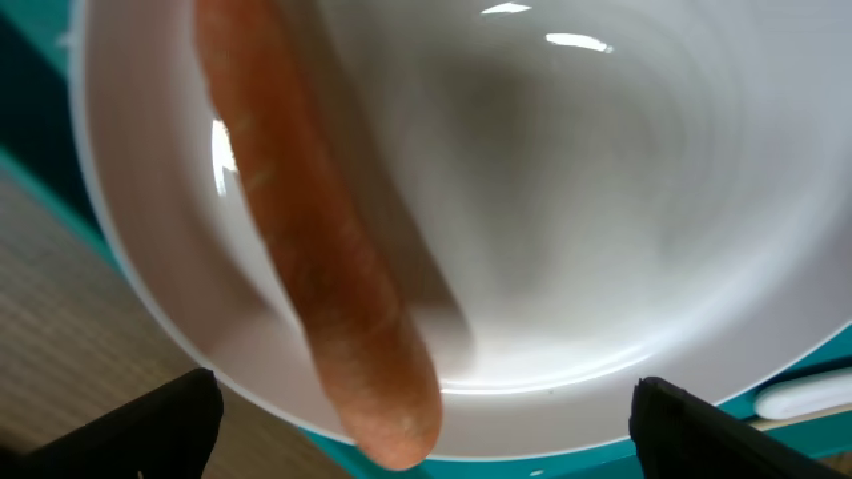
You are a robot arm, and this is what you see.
Is the carrot @ column 368, row 350 sitting left or right of the fingertips?
A: left
B: right

A

How far ahead of your fingertips is the carrot @ column 368, row 350, counting only the way the gripper faces?
A: 114 mm
B: 12 mm
C: 25 mm
D: 53 mm

B

For alignment with the carrot @ column 368, row 350, how much vertical motion in the tool frame does the gripper need? [mm]

up 2 mm

